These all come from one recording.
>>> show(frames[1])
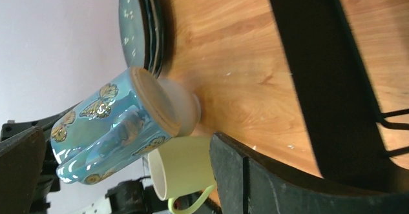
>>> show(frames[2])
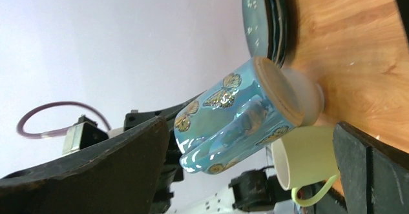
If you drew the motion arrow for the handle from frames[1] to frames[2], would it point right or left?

Right

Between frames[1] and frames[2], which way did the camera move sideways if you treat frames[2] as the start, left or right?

Right

